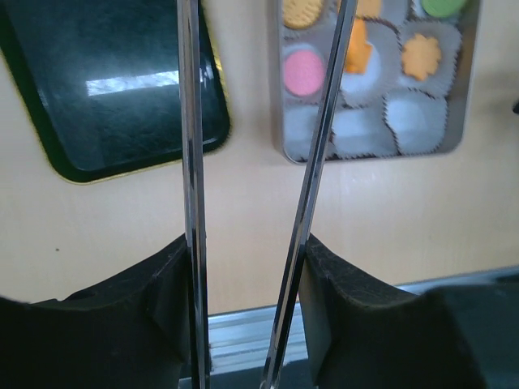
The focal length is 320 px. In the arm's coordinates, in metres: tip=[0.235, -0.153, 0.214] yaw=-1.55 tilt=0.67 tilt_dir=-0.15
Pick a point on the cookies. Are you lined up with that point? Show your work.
Cookies: pixel (303, 70)
Spot straight below the gripper: (231, 171)
Error right in the picture ≈ 0.070 m
Error up in the picture ≈ 0.100 m
Picture right, in the arm's axes = (cos(yaw), sin(yaw)) = (cos(-1.55), sin(-1.55)) = (0.021, -1.000)
Picture up, in the arm's axes = (-sin(yaw), cos(yaw)) = (1.000, 0.021)
Move = error right · picture right + error up · picture up = 0.070 · (0.021, -1.000) + 0.100 · (1.000, 0.021) = (0.101, -0.068) m
New position = tip + move = (0.235, -0.153) + (0.101, -0.068) = (0.336, -0.221) m
Distance to move = √(0.101² + (-0.068)²) = 0.122 m
Lined up (within 0.02 m)? 0.122 ≥ 0.02, so no
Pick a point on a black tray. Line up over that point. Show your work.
Black tray: pixel (113, 89)
Spot straight below the gripper: (231, 171)
Error right in the picture ≈ -0.111 m
Error up in the picture ≈ 0.083 m
Picture right, in the arm's axes = (cos(yaw), sin(yaw)) = (cos(-1.55), sin(-1.55)) = (0.021, -1.000)
Picture up, in the arm's axes = (-sin(yaw), cos(yaw)) = (1.000, 0.021)
Move = error right · picture right + error up · picture up = -0.111 · (0.021, -1.000) + 0.083 · (1.000, 0.021) = (0.081, 0.113) m
New position = tip + move = (0.235, -0.153) + (0.081, 0.113) = (0.316, -0.040) m
Distance to move = √(0.081² + 0.113²) = 0.139 m
Lined up already (within 0.02 m)? 0.139 ≥ 0.02, so no
